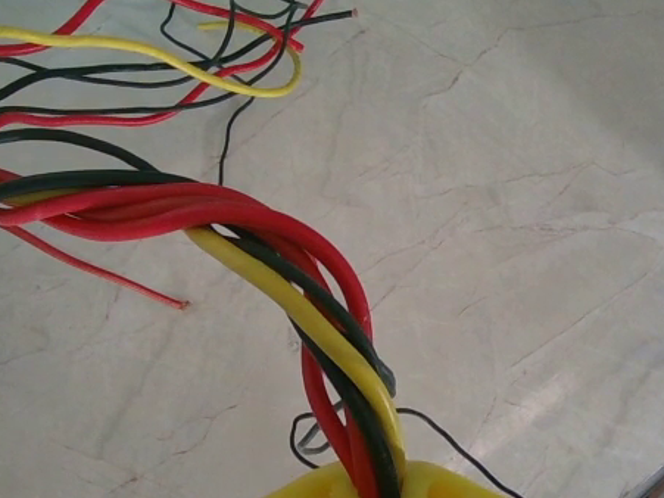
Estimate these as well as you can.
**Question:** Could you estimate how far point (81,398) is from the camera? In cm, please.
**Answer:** approx. 25.0 centimeters

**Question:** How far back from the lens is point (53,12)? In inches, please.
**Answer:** approx. 10.7 inches

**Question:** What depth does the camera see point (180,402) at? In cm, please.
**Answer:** approx. 25.6 centimeters

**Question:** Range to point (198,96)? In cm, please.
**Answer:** approx. 27.8 centimeters

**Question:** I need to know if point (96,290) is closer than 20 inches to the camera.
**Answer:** yep

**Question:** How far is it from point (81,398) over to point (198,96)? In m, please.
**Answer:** approx. 0.144 meters

